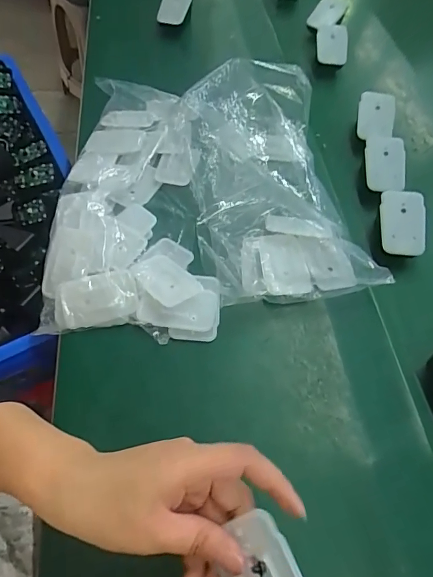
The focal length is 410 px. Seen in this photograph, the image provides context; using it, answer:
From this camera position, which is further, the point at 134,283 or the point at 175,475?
the point at 134,283

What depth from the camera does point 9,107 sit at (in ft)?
2.335

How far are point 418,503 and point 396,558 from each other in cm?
4.1

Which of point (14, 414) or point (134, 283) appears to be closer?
point (14, 414)

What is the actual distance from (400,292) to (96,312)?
300 mm

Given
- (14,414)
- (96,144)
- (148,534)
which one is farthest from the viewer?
(96,144)

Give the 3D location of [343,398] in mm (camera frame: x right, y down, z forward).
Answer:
(106, 92, 341)

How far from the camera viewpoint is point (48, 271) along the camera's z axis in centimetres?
39.5

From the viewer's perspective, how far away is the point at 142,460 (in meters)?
0.235

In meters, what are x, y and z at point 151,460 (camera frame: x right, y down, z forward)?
(-0.037, 0.098, 0.234)

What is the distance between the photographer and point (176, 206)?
446mm

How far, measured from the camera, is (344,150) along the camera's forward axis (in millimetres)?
504

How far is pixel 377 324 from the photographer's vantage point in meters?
0.380

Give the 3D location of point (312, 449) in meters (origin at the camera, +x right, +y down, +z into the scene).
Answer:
(0.076, 0.128, 0.324)

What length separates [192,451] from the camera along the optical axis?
23.4cm

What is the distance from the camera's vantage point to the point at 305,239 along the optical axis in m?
0.399

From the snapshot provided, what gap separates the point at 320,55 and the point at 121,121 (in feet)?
0.929

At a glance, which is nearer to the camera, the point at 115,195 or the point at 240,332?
the point at 240,332

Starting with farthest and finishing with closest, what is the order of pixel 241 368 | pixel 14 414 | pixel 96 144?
pixel 96 144 > pixel 241 368 > pixel 14 414

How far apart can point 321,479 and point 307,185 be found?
0.892 feet

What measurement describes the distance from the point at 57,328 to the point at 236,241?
0.192 metres

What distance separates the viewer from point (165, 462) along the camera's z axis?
0.755 ft

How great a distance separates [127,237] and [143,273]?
0.162 ft
